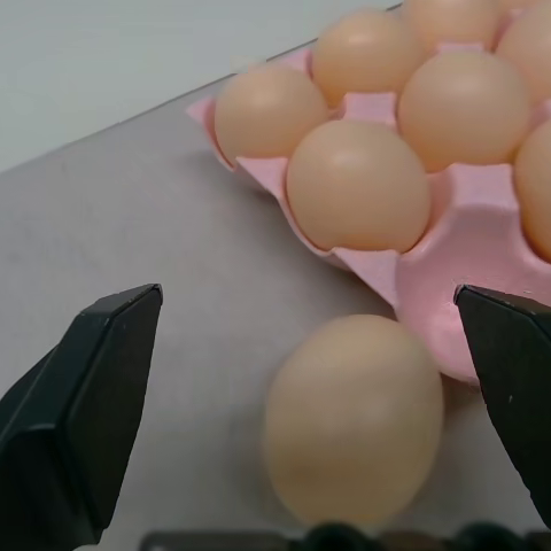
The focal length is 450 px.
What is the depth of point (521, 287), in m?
0.125
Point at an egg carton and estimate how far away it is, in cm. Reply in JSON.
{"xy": [474, 243], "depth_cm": 12.2}
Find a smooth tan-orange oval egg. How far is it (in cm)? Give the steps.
Pixel: (356, 180)
Endpoints: (286, 183), (428, 188)
Apparent size = sqrt((428 - 286)**2 + (188 - 183)**2) = 142 px
True size ~ 3.8 cm
Distance from the camera = focal length * true size / apparent size = 450 * 3.8 / 142 = 12.0 cm
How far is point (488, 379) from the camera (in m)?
0.092
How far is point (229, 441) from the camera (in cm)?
10.8
